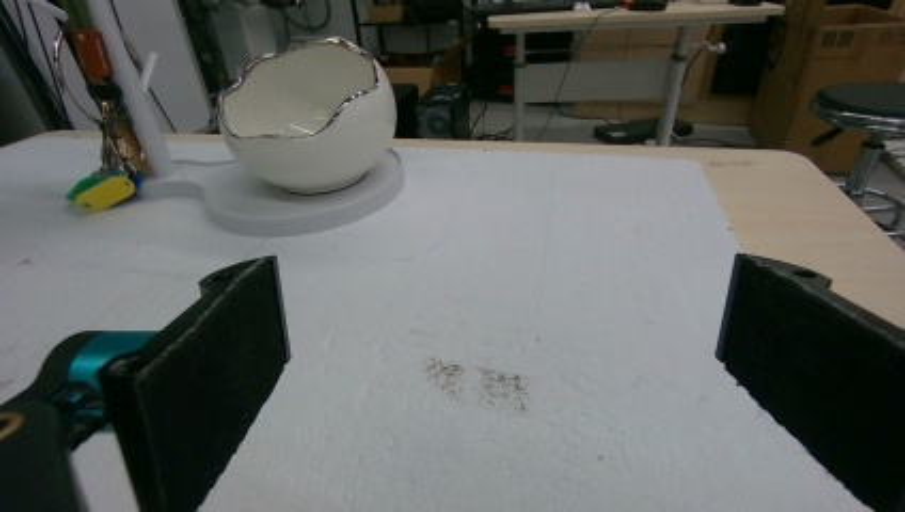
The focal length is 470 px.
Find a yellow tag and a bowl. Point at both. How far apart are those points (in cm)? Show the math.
Yellow tag: pixel (114, 188), depth ≈ 39.5 cm
Bowl: pixel (306, 114), depth ≈ 41.1 cm
Difference across the image ≈ 17.4 cm
Depth difference = 41.1 − 39.5 = 1.6 cm
Total distance = √(difference across the image² + depth difference²) = √(17.4² + 1.6²) = 17.5 cm
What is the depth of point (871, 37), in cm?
152.3
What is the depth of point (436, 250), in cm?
31.7
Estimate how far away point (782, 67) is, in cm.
187.1
